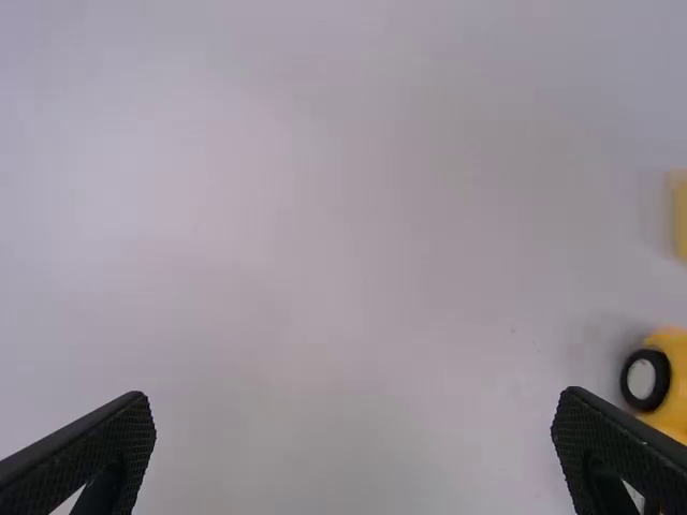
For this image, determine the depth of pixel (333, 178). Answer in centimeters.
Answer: 21.6 cm from the camera.
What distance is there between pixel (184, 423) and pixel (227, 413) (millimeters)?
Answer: About 19 mm, straight-line.
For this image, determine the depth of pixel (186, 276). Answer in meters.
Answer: Looks like 0.202 m.
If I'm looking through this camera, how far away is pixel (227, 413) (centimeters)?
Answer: Maybe 18.5 cm.
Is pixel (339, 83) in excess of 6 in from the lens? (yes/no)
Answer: yes
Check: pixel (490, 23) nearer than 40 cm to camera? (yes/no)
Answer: yes
